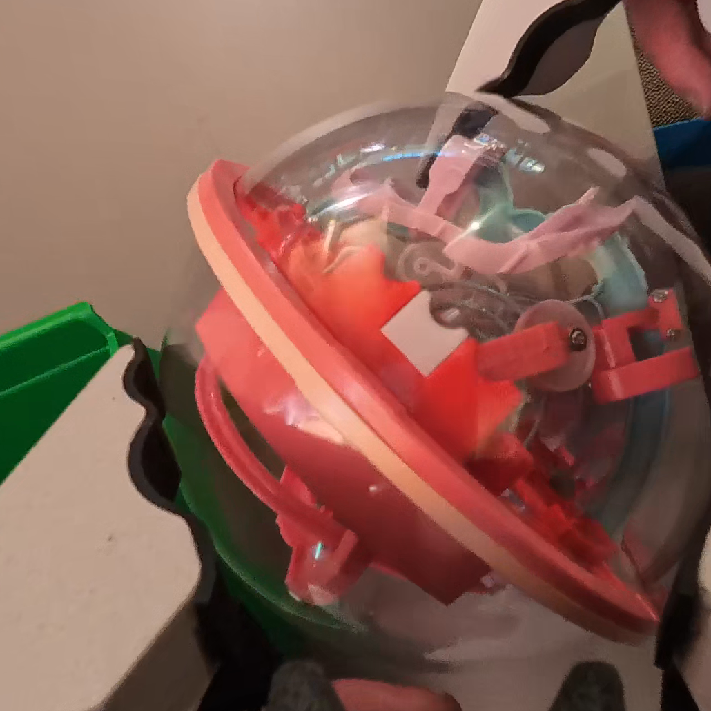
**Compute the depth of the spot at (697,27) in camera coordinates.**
Approx. 18.0 centimetres

